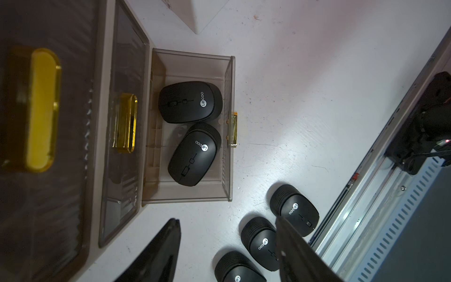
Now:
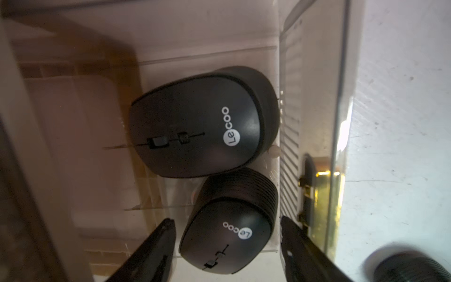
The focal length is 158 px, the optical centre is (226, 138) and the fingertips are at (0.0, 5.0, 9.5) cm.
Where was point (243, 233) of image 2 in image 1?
[203, 147]
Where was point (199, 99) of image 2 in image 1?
[192, 87]
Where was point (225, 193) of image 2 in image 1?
[197, 129]
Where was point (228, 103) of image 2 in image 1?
[203, 91]
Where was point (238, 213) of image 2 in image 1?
[202, 137]
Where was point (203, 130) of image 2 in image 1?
[192, 99]
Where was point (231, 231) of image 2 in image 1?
[198, 145]
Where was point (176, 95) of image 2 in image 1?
[181, 86]
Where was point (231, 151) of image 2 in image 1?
[202, 109]
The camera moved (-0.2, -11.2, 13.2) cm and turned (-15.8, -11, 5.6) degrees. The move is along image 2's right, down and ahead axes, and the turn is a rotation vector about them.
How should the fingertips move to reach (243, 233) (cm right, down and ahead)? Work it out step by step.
Same point in image 1: (203, 147)
Lens distortion: small
With the camera's turn undone = (203, 147) rotated by (15.8, 11, -5.6) degrees = (232, 104)
Parallax in y = 104 - 233 = -129 px
Pixels from centre = 104 - 138 = -34 px
Depth = (focal length * move down - pixels from centre * move ahead) / parallax = (158 * (-11.2) - (-34) * 13.2) / (-129) = (-1769.6 - (-448.8)) / (-129) = -1320.8 / (-129) = 10.2 cm
Right of the camera: about 1.1 cm
Down from the camera: about 5.8 cm
Offset = (right, down, depth) - fingertips = (1.1, 5.8, 10.2) - (0.0, 5.0, 9.5) = (1.1, 0.8, 0.7) cm
Between the fingers? yes
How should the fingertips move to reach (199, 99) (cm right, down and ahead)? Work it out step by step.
Same point in image 1: (192, 87)
Lens distortion: small, but non-square pixels can throw off triangulation
Estimated depth: about 8.5 cm
Right of the camera = (x - centre x) * depth / focal length = (199 - 226) * 8.5 / 158 = -1.5 cm
Down from the camera = (y - centre y) * depth / focal length = (99 - 138) * 8.5 / 158 = -2.1 cm
Offset = (right, down, depth) - fingertips = (-1.5, -2.1, 8.5) - (0.0, 5.0, 9.5) = (-1.5, -7.1, -1.0) cm
Between the fingers? no
